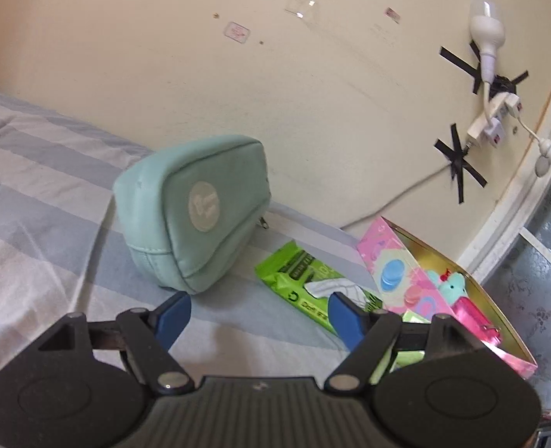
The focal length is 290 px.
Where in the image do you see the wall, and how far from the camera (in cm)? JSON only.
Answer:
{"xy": [304, 95], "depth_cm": 40.4}

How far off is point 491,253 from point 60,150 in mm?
918

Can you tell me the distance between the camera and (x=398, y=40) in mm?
375

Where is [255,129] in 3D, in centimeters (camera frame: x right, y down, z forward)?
(-2.9, -14.2, 41.8)

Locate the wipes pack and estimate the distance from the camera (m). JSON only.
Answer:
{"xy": [304, 282], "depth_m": 0.247}

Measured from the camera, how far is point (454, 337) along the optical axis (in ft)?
0.257

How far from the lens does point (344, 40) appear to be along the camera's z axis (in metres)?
0.366

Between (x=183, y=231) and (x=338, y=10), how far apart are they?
15.61 inches

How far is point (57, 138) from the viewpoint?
0.874 ft

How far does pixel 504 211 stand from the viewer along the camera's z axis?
588 mm

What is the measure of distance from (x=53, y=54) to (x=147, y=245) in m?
0.390

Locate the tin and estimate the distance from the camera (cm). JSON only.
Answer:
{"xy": [418, 278], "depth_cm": 31.1}

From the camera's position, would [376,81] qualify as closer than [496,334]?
No

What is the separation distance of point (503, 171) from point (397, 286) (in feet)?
1.720

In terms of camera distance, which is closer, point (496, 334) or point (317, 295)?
point (317, 295)

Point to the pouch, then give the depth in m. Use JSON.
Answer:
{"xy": [196, 212], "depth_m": 0.178}

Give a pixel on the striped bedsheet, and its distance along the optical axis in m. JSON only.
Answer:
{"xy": [25, 196], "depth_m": 0.168}

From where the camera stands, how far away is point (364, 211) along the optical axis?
1.755ft

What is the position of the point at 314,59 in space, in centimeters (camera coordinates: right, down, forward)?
(6.1, -24.1, 37.7)

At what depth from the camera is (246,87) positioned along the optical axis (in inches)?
15.08

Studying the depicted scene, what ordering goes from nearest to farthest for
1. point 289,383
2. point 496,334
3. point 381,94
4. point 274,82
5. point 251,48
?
point 289,383 → point 496,334 → point 251,48 → point 274,82 → point 381,94

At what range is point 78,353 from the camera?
6.1 centimetres
